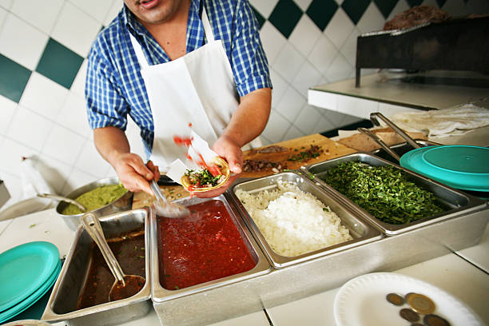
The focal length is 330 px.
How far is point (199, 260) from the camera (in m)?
0.497
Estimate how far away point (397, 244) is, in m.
0.447
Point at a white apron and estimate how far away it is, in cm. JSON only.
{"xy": [188, 96], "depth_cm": 86.4}
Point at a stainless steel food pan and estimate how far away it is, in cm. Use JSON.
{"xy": [439, 191], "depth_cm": 53.1}
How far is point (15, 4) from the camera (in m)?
1.141
